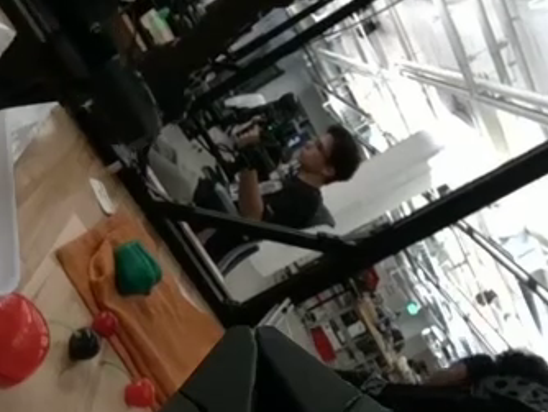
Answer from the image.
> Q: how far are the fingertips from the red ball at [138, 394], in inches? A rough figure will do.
about 14 inches
